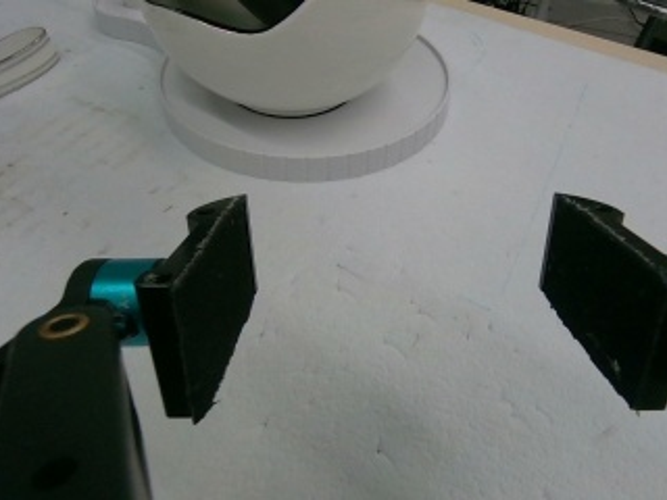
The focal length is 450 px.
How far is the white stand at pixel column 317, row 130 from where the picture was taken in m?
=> roughly 0.227 metres
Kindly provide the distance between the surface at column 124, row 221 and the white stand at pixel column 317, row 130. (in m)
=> roughly 0.099 metres
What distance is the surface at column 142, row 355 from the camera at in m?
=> roughly 0.164 metres
